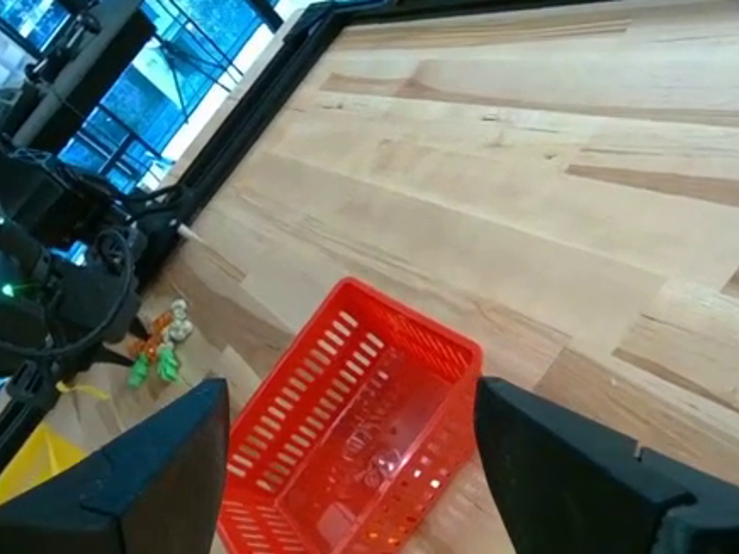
Operator: How far ahead, along the approach direction, is the red basket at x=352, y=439 from the gripper fingers? Use cm.
Robot: About 18.5cm
Operator: In the gripper frame, how far must I translate up or down so I'm aligned with the red basket? Use cm.
Robot: 13.6cm down
